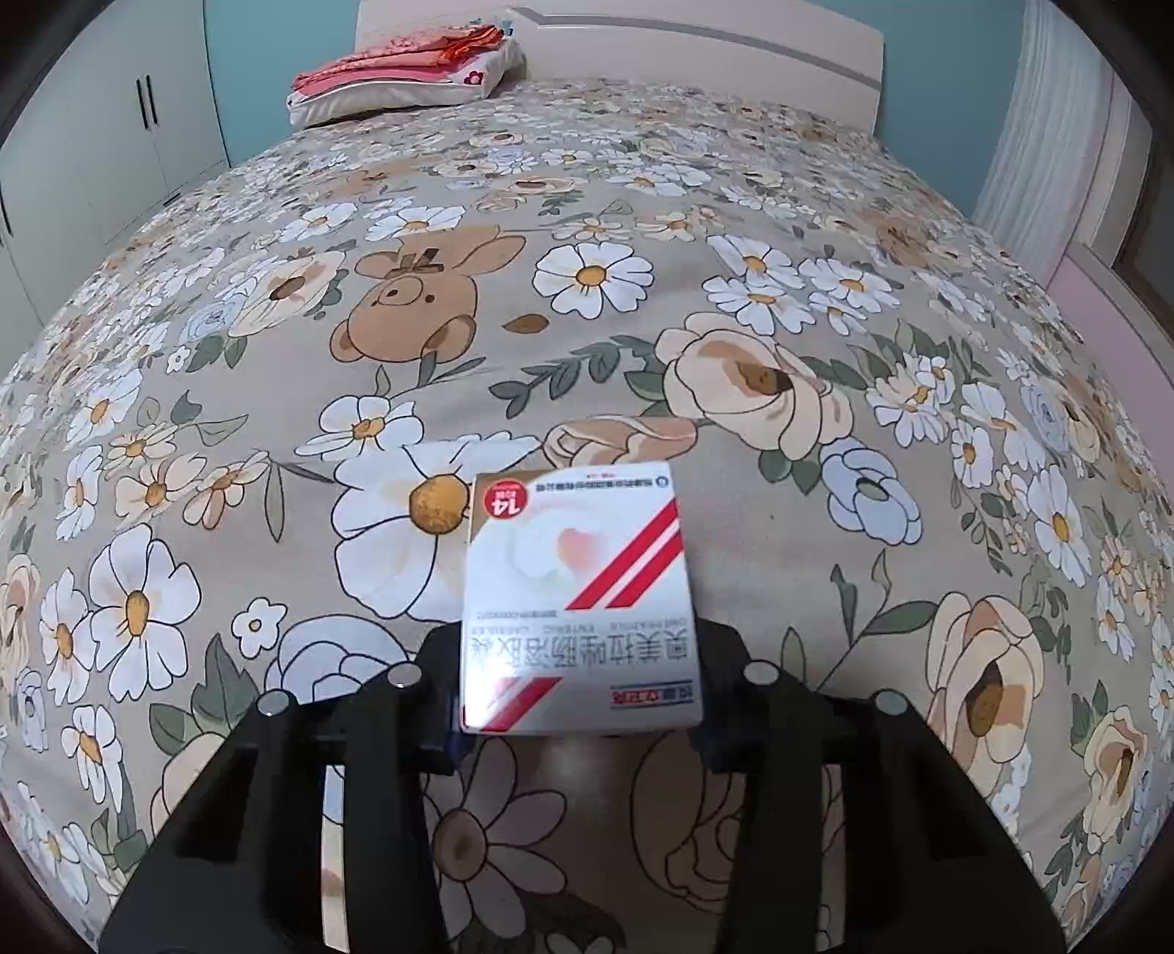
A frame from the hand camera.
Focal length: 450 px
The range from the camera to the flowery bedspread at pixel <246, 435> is 16 centimetres.
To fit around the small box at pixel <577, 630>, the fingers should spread 4 centimetres.
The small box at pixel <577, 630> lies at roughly 8 centimetres from the camera.
